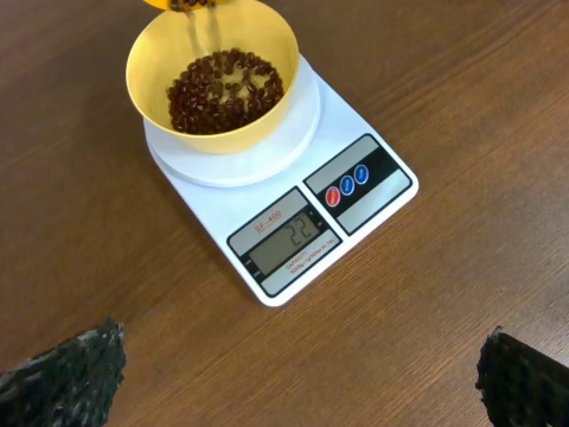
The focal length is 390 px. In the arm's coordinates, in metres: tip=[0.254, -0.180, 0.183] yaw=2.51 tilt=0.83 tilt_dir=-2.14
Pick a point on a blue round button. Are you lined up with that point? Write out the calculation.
Blue round button: pixel (360, 171)
Going straight down, the gripper lands at: (323, 359)
Error right in the image ≈ 0.031 m
Error up in the image ≈ 0.138 m
Image right, in the arm's axes = (cos(yaw), sin(yaw)) = (cos(2.51), sin(2.51)) = (-0.807, 0.590)
Image up, in the arm's axes = (-sin(yaw), cos(yaw)) = (-0.590, -0.807)
Move = error right × image right + error up × image up = 0.031 × (-0.807, 0.590) + 0.138 × (-0.590, -0.807) = (-0.106, -0.093) m
Goal = tip + move = (0.254, -0.180) + (-0.106, -0.093) = (0.148, -0.273) m
Length of the move = √((-0.106)² + (-0.093)²) = 0.141 m
Lined up (within 0.02 m)? 0.141 ≥ 0.02, so no
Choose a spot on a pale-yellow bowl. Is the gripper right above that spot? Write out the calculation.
Pale-yellow bowl: pixel (177, 40)
Going straight down, the gripper lands at: (323, 359)
Error right in the image ≈ -0.110 m
Error up in the image ≈ 0.226 m
Image right, in the arm's axes = (cos(yaw), sin(yaw)) = (cos(2.51), sin(2.51)) = (-0.807, 0.590)
Image up, in the arm's axes = (-sin(yaw), cos(yaw)) = (-0.590, -0.807)
Move = error right × image right + error up × image up = -0.110 × (-0.807, 0.590) + 0.226 × (-0.590, -0.807) = (-0.045, -0.247) m
Goal = tip + move = (0.254, -0.180) + (-0.045, -0.247) = (0.209, -0.427) m
Length of the move = √((-0.045)² + (-0.247)²) = 0.251 m
Lined up (within 0.02 m)? 0.251 ≥ 0.02, so no
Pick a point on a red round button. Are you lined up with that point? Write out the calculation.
Red round button: pixel (332, 195)
Going straight down, the gripper lands at: (323, 359)
Error right in the image ≈ 0.008 m
Error up in the image ≈ 0.118 m
Image right, in the arm's axes = (cos(yaw), sin(yaw)) = (cos(2.51), sin(2.51)) = (-0.807, 0.590)
Image up, in the arm's axes = (-sin(yaw), cos(yaw)) = (-0.590, -0.807)
Move = error right × image right + error up × image up = 0.008 × (-0.807, 0.590) + 0.118 × (-0.590, -0.807) = (-0.076, -0.091) m
Goal = tip + move = (0.254, -0.180) + (-0.076, -0.091) = (0.178, -0.271) m
Length of the move = √((-0.076)² + (-0.091)²) = 0.119 m
Lined up (within 0.02 m)? 0.119 ≥ 0.02, so no
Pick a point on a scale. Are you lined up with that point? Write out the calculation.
Scale: pixel (289, 199)
Going straight down, the gripper lands at: (323, 359)
Error right in the image ≈ -0.025 m
Error up in the image ≈ 0.113 m
Image right, in the arm's axes = (cos(yaw), sin(yaw)) = (cos(2.51), sin(2.51)) = (-0.807, 0.590)
Image up, in the arm's axes = (-sin(yaw), cos(yaw)) = (-0.590, -0.807)
Move = error right × image right + error up × image up = -0.025 × (-0.807, 0.590) + 0.113 × (-0.590, -0.807) = (-0.046, -0.106) m
Goal = tip + move = (0.254, -0.180) + (-0.046, -0.106) = (0.208, -0.286) m
Length of the move = √((-0.046)² + (-0.106)²) = 0.116 m
Lined up (within 0.02 m)? 0.116 ≥ 0.02, so no
